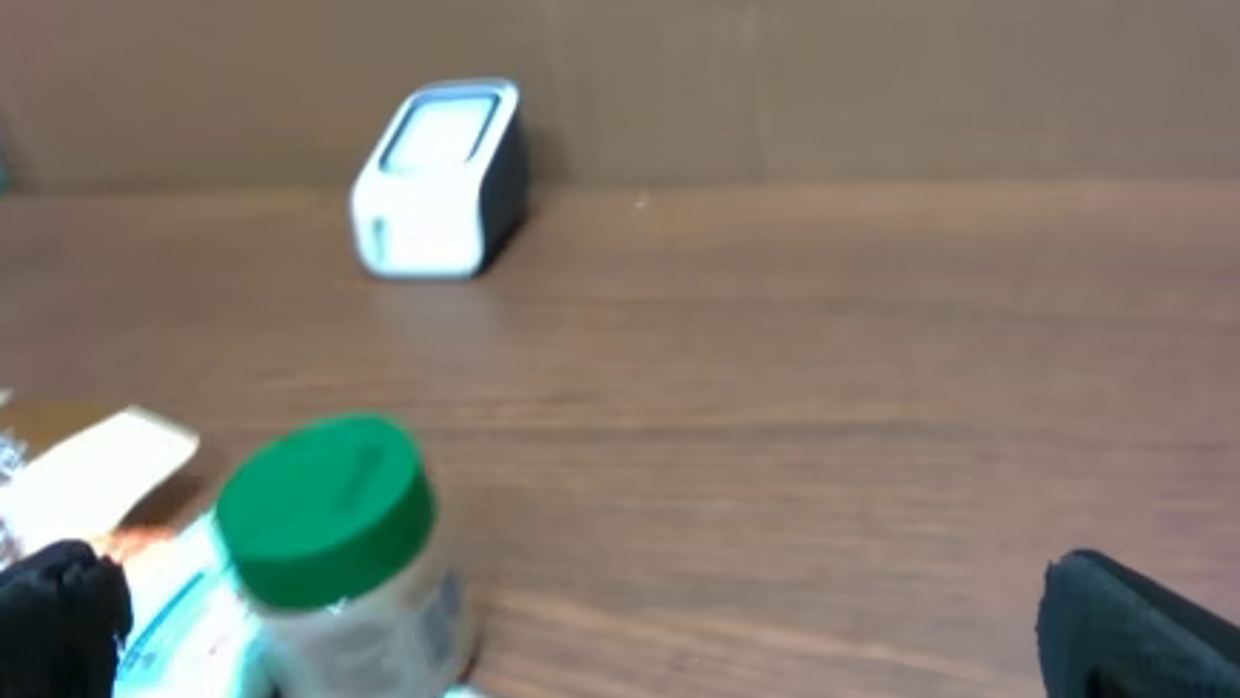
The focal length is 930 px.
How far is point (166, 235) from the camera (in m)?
0.74
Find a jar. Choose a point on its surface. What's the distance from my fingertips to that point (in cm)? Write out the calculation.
Where the fingertips would meet: pixel (597, 594), depth ~ 9.5 cm
Jar: pixel (326, 511), depth ~ 27.5 cm
Forward = object depth - fingertip depth = 27.5 - 9.5 = 18.0 cm
Right of the fingertips ~ -8.1 cm
Down from the fingertips ~ 4.2 cm
Straight-line distance = sqrt(forward**2 + right**2 + down**2) = sqrt(18.0**2 + (-8.1)**2 + 4.2**2) = 20.2 cm
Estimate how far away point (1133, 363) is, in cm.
39.9
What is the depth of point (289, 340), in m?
0.55
